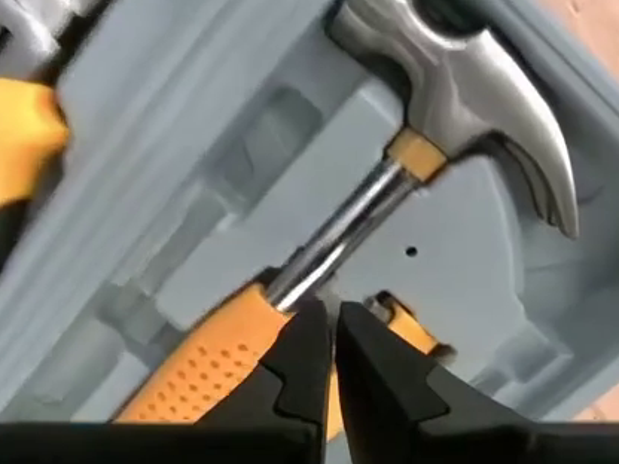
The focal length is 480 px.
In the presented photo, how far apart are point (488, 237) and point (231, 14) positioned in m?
0.080

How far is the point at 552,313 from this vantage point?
0.434 feet

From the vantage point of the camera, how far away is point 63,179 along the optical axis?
12.0 cm

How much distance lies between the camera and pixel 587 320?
0.130 m

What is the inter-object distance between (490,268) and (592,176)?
33mm

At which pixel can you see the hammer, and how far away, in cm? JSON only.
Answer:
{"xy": [421, 156], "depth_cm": 11.4}

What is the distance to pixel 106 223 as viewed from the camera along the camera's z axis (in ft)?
0.399

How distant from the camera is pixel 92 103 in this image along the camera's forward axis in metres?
0.115

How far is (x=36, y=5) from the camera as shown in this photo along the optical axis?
109 mm

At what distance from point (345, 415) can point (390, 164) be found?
2.27 inches

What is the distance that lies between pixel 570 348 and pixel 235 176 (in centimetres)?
10.0

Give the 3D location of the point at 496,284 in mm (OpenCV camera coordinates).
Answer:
(47, 13, 123)

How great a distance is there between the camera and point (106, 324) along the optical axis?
134 mm

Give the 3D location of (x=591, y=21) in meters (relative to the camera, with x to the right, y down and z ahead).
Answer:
(0.070, -0.052, 0.123)

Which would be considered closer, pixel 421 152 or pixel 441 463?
pixel 441 463

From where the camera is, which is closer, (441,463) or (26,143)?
(441,463)

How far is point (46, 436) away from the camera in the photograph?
0.114 feet
